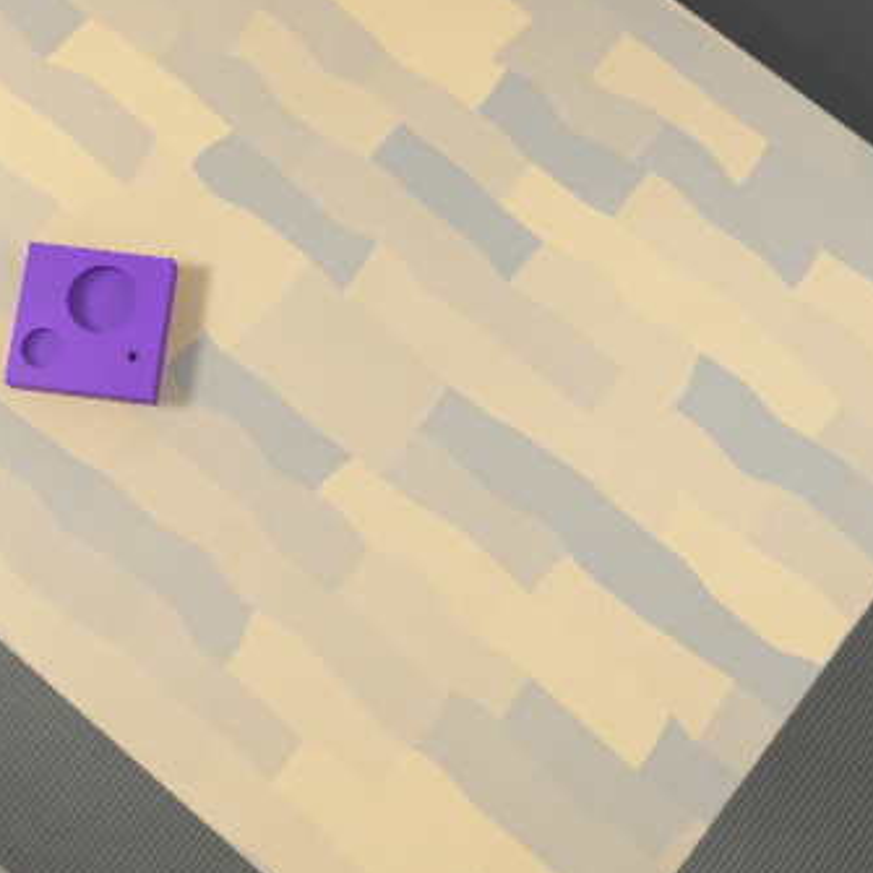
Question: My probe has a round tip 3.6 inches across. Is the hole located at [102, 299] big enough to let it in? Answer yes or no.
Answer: No.

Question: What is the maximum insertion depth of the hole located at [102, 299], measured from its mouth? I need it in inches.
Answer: 0.4

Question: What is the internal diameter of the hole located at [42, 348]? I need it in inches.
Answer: 1.1

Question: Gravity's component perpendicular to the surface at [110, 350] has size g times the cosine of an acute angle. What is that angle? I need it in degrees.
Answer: 0

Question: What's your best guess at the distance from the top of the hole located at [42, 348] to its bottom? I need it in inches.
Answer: 0.3

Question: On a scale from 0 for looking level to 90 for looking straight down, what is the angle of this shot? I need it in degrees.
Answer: 81

